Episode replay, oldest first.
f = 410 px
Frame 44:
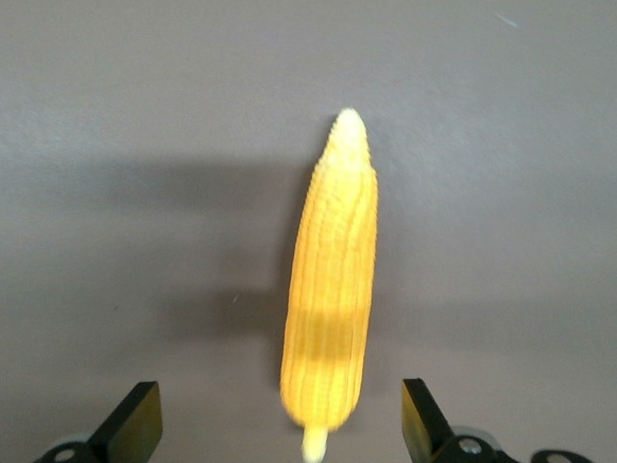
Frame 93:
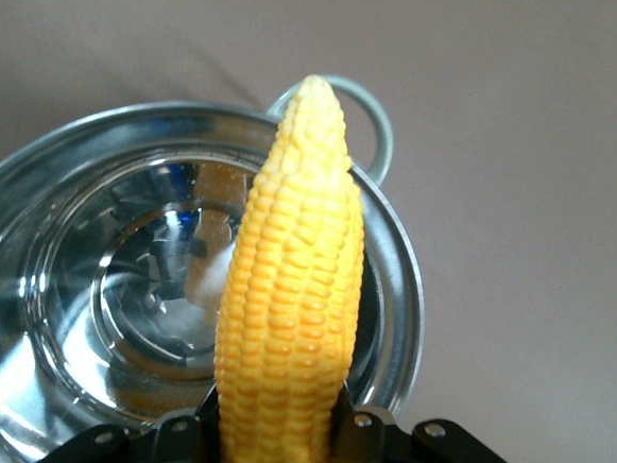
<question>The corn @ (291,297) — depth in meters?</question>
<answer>0.111</answer>
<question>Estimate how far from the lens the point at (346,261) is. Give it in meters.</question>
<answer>0.118</answer>
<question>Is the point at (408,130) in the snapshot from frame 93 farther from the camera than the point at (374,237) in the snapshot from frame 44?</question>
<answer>Yes</answer>
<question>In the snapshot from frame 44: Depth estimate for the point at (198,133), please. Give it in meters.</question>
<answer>0.249</answer>
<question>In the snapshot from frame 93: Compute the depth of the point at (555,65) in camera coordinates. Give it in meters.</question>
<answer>0.381</answer>
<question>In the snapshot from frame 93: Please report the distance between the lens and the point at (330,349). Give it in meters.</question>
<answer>0.115</answer>
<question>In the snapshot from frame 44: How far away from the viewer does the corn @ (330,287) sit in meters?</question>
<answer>0.212</answer>
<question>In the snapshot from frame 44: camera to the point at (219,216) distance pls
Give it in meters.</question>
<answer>0.256</answer>
